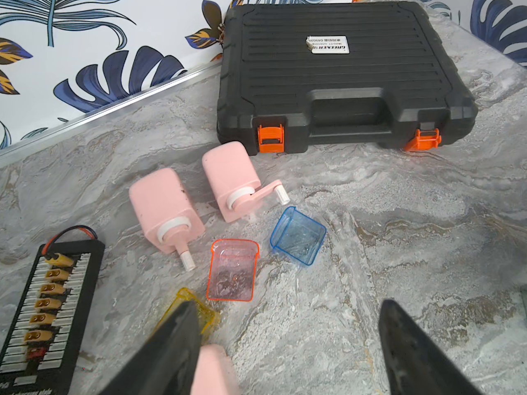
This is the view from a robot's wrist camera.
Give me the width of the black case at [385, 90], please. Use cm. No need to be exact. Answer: Approx. 35 centimetres
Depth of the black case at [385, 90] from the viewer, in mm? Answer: Approx. 391 millimetres
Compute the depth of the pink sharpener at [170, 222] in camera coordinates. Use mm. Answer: Approx. 289 millimetres
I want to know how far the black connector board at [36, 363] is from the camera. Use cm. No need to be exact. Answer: Approx. 27 centimetres
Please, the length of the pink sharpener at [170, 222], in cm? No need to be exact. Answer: Approx. 11 centimetres
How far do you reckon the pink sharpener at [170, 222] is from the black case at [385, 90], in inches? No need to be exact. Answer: Approx. 13 inches
